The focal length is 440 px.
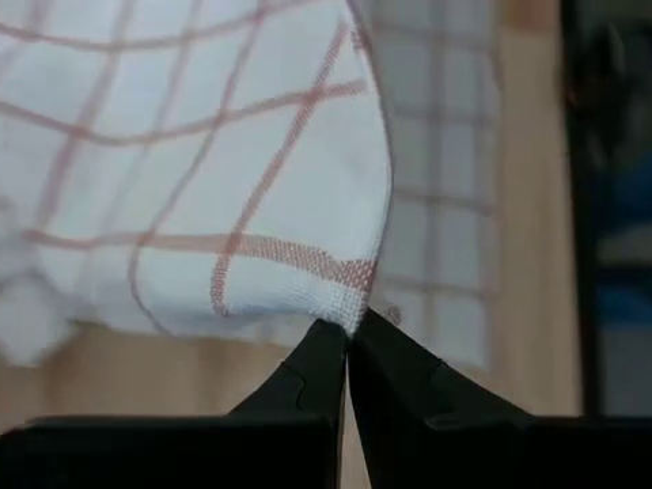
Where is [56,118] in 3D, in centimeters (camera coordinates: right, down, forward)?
(-16.7, -7.8, 26.6)

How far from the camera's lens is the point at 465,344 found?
31.6 cm

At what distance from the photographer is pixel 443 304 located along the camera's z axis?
0.318m

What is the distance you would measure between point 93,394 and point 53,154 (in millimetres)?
150

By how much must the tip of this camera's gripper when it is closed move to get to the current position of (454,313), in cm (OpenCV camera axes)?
(8.6, 2.9, 20.9)

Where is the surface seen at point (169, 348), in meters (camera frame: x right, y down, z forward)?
(-0.101, 0.067, 0.277)

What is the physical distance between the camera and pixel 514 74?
1.195 feet

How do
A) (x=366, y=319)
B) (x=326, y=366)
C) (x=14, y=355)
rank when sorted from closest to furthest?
1. (x=326, y=366)
2. (x=366, y=319)
3. (x=14, y=355)

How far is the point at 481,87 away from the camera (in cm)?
35.6

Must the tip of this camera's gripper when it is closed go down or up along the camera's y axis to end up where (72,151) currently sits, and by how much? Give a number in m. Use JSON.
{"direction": "up", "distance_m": 0.077}

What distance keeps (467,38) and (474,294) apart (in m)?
0.207

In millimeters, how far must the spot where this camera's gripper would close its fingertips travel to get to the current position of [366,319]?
16

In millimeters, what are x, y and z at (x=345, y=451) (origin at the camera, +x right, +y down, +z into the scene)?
(13, 137, 288)

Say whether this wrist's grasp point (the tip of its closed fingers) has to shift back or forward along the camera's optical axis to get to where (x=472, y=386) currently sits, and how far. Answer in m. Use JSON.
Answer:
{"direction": "back", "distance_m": 0.043}

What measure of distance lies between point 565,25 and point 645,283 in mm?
225

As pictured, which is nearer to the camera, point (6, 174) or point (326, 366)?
point (326, 366)

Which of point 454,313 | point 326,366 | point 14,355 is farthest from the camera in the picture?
point 454,313

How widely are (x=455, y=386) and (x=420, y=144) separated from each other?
0.959ft

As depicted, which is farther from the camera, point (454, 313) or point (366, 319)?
point (454, 313)

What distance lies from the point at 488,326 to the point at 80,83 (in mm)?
317

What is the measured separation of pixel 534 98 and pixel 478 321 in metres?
0.189

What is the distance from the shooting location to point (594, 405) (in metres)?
0.327

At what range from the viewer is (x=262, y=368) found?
286 mm

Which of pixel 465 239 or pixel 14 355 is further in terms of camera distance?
pixel 465 239

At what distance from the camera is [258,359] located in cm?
28.7

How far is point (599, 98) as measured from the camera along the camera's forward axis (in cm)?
35.6

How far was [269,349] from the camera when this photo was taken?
0.948ft
